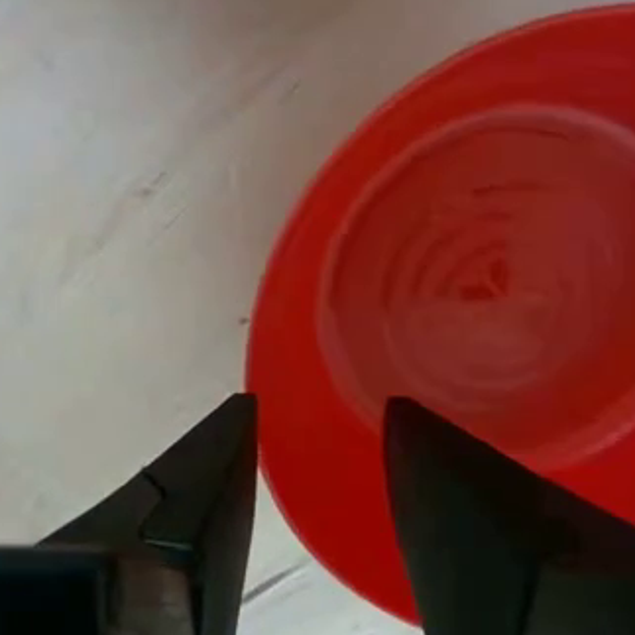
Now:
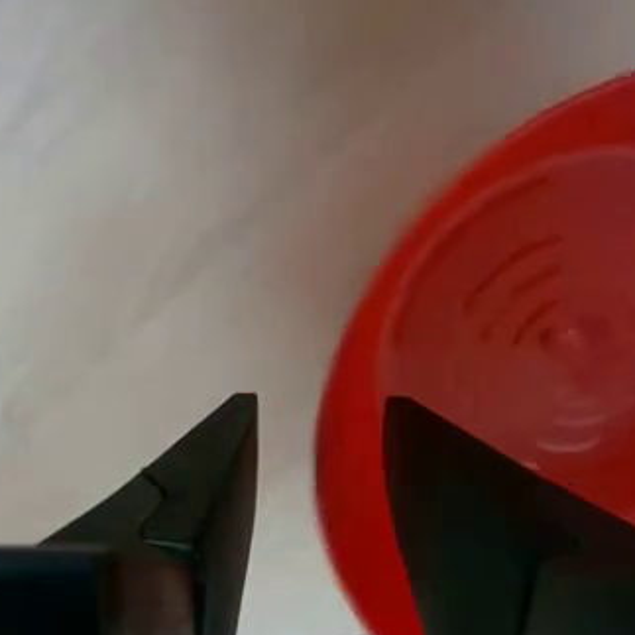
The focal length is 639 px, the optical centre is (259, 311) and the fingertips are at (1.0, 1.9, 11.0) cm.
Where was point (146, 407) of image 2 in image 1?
[75, 364]
